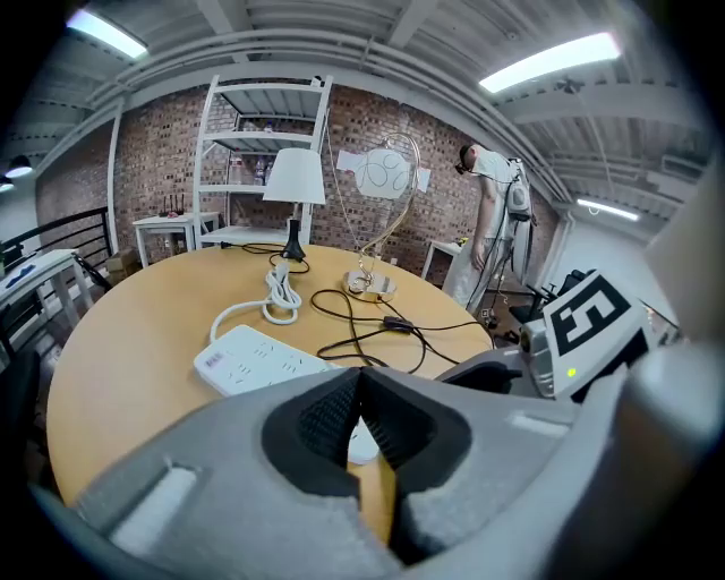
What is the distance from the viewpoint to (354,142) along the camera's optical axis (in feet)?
5.078

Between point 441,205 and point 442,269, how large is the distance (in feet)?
3.163

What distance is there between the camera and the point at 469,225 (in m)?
2.338

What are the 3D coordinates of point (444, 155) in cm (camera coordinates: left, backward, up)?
(-108.9, -179.2, 173.4)

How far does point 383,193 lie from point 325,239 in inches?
67.86

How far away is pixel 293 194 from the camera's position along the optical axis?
0.451 meters

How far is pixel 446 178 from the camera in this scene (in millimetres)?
1939

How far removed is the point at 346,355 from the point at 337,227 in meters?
1.906

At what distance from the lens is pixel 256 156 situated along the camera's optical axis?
136.2cm

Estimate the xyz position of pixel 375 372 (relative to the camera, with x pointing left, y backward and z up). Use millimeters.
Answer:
(-8, -97, -51)

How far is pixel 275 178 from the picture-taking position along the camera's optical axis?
1.440 feet

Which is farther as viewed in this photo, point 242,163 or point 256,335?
point 242,163

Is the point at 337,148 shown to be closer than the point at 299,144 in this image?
No

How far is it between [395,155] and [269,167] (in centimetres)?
132.4

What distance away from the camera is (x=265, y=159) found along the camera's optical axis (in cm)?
139.5

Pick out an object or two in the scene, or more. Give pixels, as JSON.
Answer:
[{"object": "person", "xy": [496, 225]}]

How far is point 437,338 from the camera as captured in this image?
32.0 cm

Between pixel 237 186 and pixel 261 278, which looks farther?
pixel 237 186
